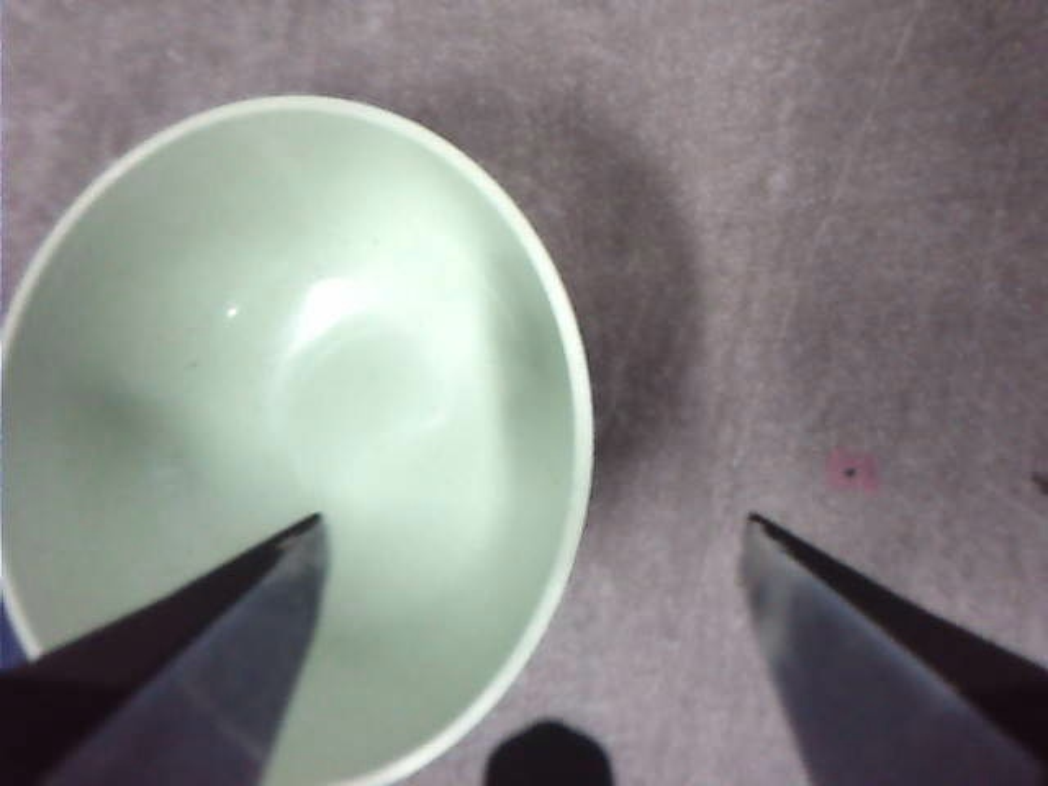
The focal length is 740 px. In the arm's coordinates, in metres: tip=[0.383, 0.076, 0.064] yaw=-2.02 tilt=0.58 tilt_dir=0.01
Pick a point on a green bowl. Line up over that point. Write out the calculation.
Green bowl: at (297, 426)
Spot straight below the gripper: (553, 530)
Gap right in the image ≈ -0.085 m
Gap up in the image ≈ 0.026 m
Image right, in the arm's axes = (cos(yaw), sin(yaw)) = (cos(-2.02), sin(-2.02)) = (-0.434, -0.901)
Image up, in the arm's axes = (-sin(yaw), cos(yaw)) = (0.901, -0.434)
Move = gap right × image right + gap up × image up = -0.085 × (-0.434, -0.901) + 0.026 × (0.901, -0.434) = (0.060, 0.065) m
Goal = tip + move = (0.383, 0.076) + (0.060, 0.065) = (0.443, 0.141) m
Length of the move = √(0.060² + 0.065²) = 0.088 m
Lined up already (within 0.02 m)? 0.088 ≥ 0.02, so no
